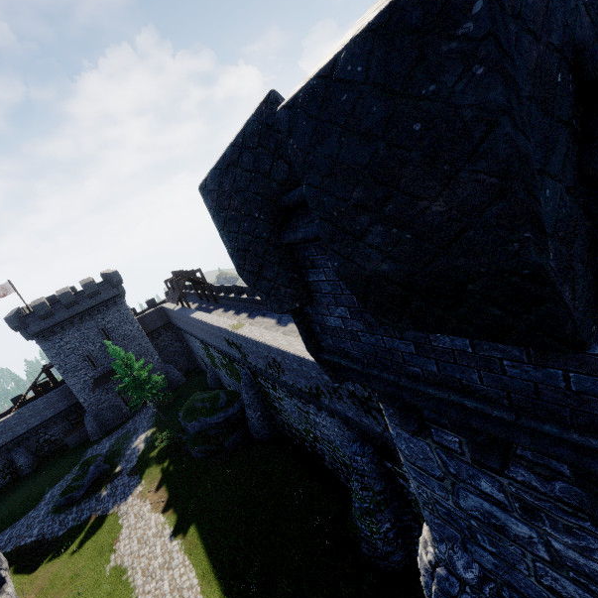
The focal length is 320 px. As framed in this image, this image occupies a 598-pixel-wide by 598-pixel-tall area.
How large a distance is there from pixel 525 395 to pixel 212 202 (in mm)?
3464

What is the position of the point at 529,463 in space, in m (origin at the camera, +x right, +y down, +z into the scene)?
(2.30, 1.65, 3.21)

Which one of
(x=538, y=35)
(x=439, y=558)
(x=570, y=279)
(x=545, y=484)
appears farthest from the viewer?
(x=439, y=558)

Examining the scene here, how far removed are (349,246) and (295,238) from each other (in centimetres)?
137

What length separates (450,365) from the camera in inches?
106

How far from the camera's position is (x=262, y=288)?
3971 mm

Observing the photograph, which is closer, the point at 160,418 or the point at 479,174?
the point at 479,174

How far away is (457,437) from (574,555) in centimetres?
147

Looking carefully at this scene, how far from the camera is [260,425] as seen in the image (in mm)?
25152

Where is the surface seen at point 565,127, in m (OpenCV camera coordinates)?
(1.09, -0.70, 1.33)

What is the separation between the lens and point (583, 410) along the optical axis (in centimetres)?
201

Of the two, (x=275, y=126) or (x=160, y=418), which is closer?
(x=275, y=126)

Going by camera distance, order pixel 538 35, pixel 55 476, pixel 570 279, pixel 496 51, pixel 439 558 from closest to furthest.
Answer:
pixel 496 51 < pixel 538 35 < pixel 570 279 < pixel 439 558 < pixel 55 476

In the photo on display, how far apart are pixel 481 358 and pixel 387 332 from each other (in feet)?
2.91

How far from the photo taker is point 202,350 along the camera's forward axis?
123ft

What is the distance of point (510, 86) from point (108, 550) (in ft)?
98.5

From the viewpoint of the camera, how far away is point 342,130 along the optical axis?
68.5 inches

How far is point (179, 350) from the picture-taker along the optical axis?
1802 inches

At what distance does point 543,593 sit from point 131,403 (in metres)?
36.8

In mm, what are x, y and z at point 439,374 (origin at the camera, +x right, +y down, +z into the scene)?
(1251, 673, 2848)

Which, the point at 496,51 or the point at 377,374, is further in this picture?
the point at 377,374

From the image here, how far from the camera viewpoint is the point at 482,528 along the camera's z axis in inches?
173

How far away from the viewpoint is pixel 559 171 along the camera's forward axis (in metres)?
1.32
